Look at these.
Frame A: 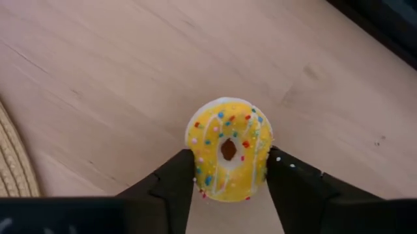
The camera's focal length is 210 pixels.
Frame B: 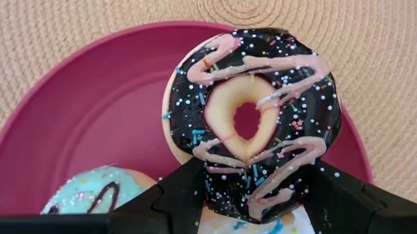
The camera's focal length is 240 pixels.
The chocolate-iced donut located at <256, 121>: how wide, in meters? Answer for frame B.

0.061m

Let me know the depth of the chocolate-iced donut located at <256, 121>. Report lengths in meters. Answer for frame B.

0.099m

